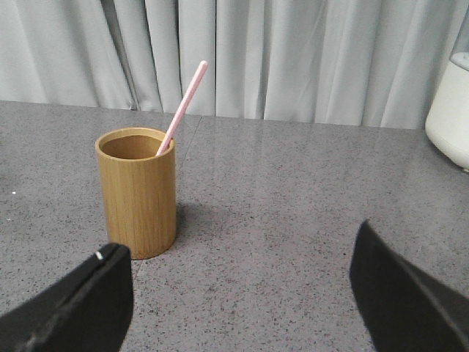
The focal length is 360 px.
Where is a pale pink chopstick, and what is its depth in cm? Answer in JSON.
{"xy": [202, 66], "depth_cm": 37.6}
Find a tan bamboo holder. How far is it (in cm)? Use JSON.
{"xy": [137, 179], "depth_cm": 36.6}
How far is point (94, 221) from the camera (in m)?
0.475
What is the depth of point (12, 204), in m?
0.498
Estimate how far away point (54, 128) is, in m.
0.714
